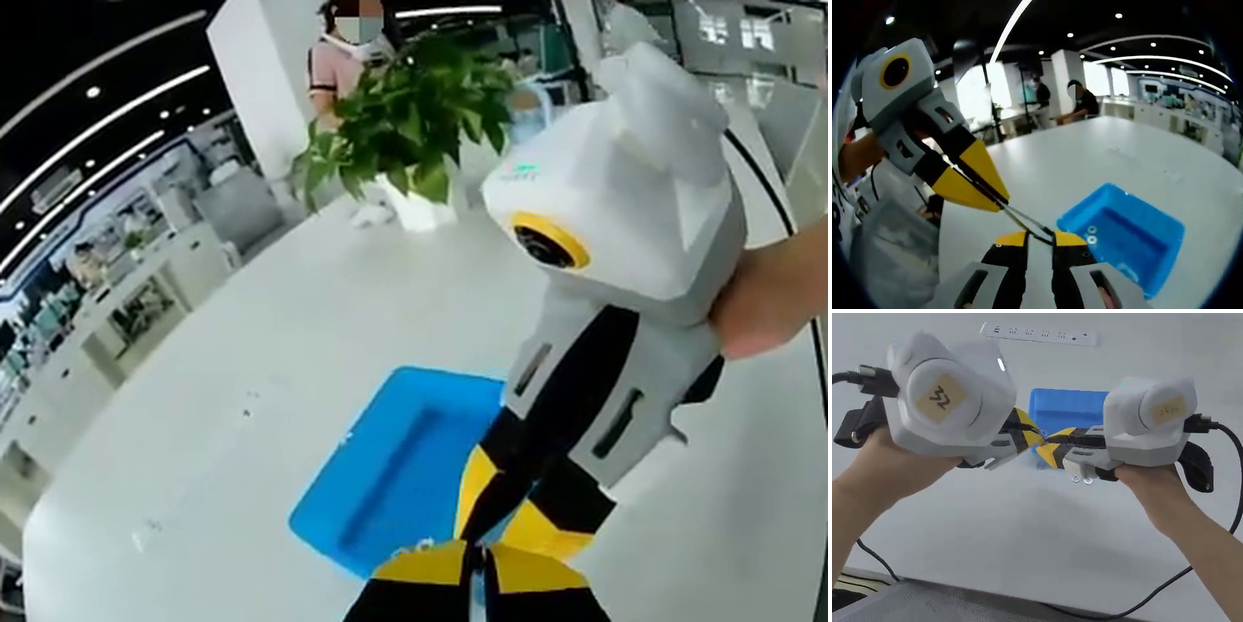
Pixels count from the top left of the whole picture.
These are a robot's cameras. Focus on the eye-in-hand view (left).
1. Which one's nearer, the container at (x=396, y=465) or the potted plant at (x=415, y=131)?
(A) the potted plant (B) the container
B
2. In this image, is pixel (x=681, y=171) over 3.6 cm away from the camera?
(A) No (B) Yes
B
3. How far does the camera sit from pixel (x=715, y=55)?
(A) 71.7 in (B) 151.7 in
B
